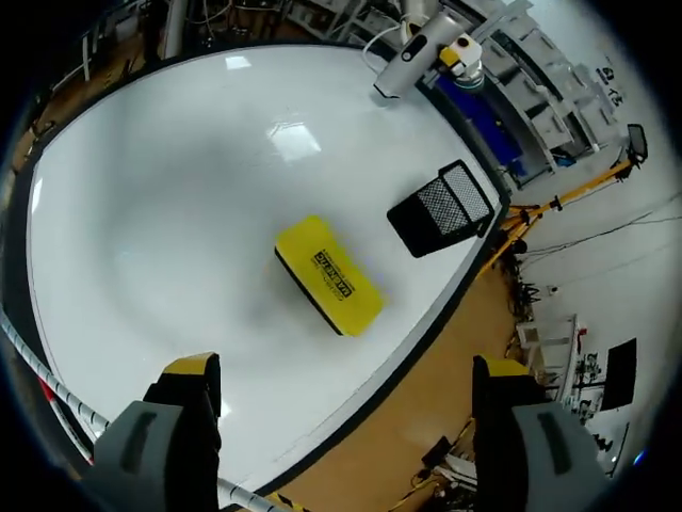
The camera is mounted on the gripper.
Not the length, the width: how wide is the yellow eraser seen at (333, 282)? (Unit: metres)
Approximately 0.050 m.
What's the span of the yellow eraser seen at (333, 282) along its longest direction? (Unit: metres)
Approximately 0.111 m.
